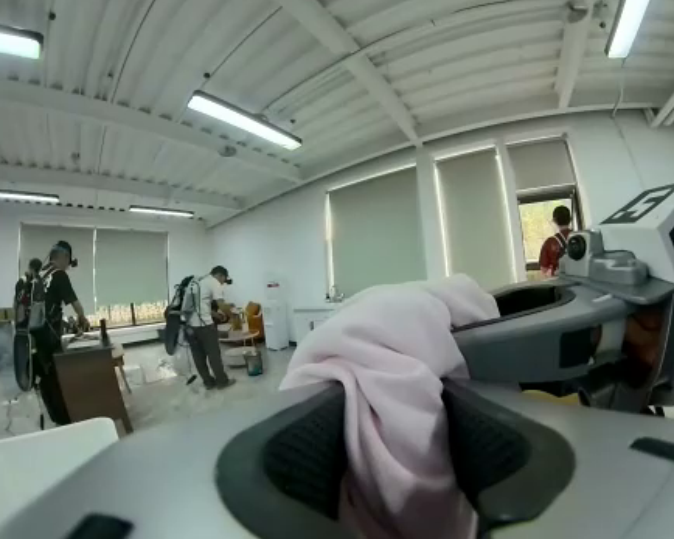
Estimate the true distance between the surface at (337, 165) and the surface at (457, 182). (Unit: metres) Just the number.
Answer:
1.666
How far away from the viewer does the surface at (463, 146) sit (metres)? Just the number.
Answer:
2.389
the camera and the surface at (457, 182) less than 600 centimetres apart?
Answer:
Yes.
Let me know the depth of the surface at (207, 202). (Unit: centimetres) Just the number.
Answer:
427.2
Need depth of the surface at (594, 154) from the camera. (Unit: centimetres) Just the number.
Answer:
144.5
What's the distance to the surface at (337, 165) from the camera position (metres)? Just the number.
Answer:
3.215
